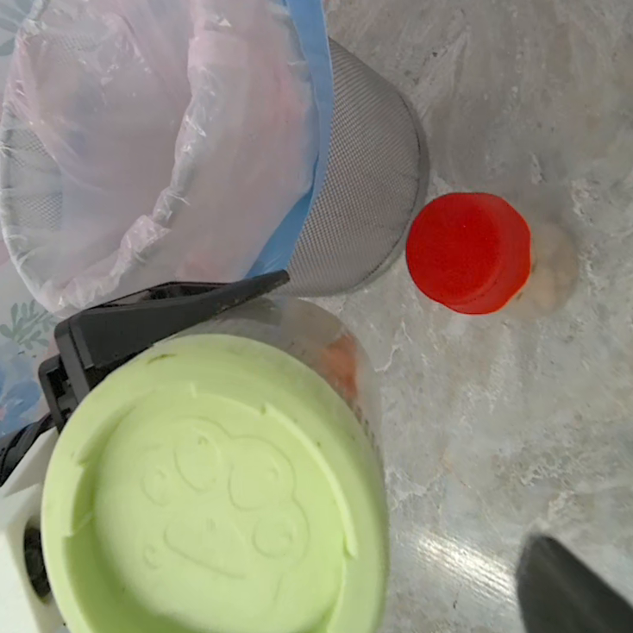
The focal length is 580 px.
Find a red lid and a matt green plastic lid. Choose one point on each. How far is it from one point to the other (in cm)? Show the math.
Red lid: at (467, 236), depth ≈ 35.0 cm
Matt green plastic lid: at (215, 527), depth ≈ 13.5 cm
Difference in the image plane ≈ 15.5 cm
Depth difference = 35.0 − 13.5 = 21.5 cm
Total distance = √(difference in the image plane² + depth difference²) = √(15.5² + 21.5²) = 26.5 cm
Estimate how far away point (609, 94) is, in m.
0.421
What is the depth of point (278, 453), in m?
0.129
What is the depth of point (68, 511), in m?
0.135
